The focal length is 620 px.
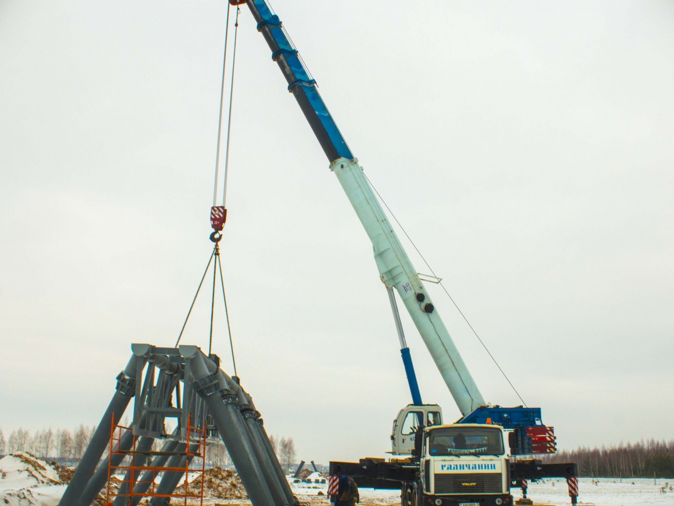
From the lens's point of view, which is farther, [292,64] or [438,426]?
[292,64]

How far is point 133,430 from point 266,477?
2.86 meters

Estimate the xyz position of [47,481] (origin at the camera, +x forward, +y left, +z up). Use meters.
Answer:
(18.37, 8.56, -6.74)

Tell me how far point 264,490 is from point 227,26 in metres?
13.2

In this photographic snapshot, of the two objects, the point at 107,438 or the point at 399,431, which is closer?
the point at 107,438

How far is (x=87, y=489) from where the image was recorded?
1181cm

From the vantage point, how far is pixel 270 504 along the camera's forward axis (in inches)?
441

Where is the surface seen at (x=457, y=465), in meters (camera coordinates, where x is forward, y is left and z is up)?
(12.96, -2.55, -4.49)

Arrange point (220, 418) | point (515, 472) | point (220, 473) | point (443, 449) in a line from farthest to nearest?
point (220, 473) > point (515, 472) > point (443, 449) > point (220, 418)

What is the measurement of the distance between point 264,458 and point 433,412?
5422 millimetres

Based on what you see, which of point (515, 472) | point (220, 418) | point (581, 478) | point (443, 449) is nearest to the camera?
point (220, 418)

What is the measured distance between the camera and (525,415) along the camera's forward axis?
1604 centimetres

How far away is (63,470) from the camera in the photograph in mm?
20631

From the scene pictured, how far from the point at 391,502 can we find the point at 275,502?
49.0 feet

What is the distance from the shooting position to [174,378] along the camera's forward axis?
475 inches

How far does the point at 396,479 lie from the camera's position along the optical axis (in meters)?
16.2

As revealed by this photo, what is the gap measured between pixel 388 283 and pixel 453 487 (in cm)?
614

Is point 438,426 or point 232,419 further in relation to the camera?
point 438,426

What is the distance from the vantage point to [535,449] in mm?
16033

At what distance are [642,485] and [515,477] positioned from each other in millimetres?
29116

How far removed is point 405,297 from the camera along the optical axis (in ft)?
55.9

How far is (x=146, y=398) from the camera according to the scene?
1180 cm

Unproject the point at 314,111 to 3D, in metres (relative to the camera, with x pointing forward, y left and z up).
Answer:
(18.12, 0.64, 4.09)
